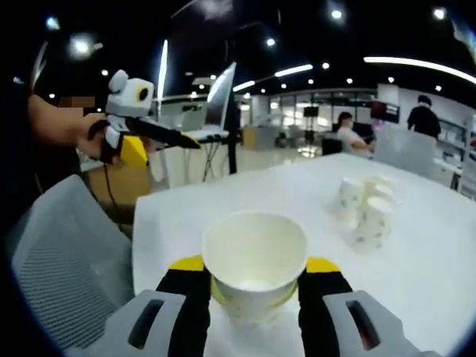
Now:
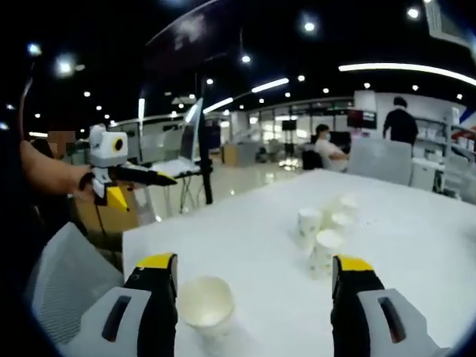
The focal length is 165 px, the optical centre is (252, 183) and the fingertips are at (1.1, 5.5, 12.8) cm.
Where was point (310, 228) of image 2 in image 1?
[353, 198]
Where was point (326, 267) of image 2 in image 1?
[376, 237]
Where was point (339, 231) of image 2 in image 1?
[387, 200]
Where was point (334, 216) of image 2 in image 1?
[379, 186]
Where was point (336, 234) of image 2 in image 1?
[386, 202]
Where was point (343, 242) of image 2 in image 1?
[393, 211]
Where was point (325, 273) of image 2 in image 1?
[375, 244]
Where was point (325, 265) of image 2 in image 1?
[376, 234]
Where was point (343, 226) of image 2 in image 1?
[390, 196]
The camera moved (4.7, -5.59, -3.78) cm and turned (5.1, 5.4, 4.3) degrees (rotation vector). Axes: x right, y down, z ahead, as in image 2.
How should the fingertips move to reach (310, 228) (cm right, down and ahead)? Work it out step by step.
Match in image 1: (353, 198)
Lens distortion: too large to triangulate
Depth ≈ 32.8 cm
Right of the camera ≈ 12.4 cm
Down from the camera ≈ 9.5 cm
From the fingertips = (right, down, depth) − fingertips = (12.4, 9.5, 32.8) − (1.1, 5.5, 12.8) = (11.3, 4.0, 20.0) cm
Would closing now pinch that exact spot? no
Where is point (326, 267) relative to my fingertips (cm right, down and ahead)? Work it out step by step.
Match in image 1: (376, 237)
Lens distortion: too large to triangulate
Depth ≈ 23.2 cm
Right of the camera ≈ 12.5 cm
Down from the camera ≈ 14.1 cm
From the fingertips = (right, down, depth) − fingertips = (12.5, 14.1, 23.2) − (1.1, 5.5, 12.8) = (11.4, 8.6, 10.4) cm
Would closing now pinch that exact spot? no
